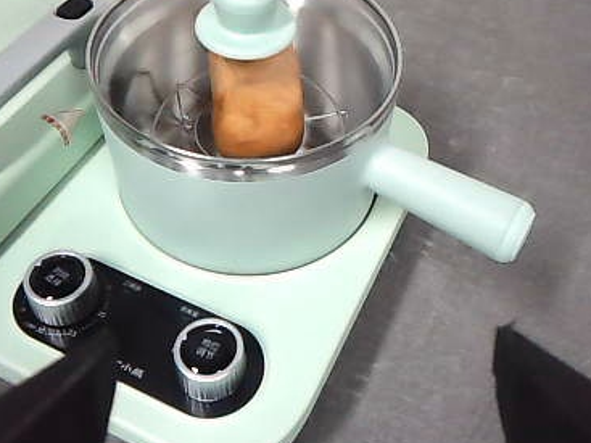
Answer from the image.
### What is the remaining forward travel for the fingers to reach the pot at column 261, row 207?
Approximately 21.1 centimetres.

### Say whether the arm needs to shift left or right to align with the pot at column 261, row 207.
Left.

### How far is the potato at column 256, row 100 in front of your fingers, counting only the gripper's forward direction?
Approximately 24.6 centimetres.

### Do I correct left or right to get aligned with the potato at column 256, row 100?
Left.

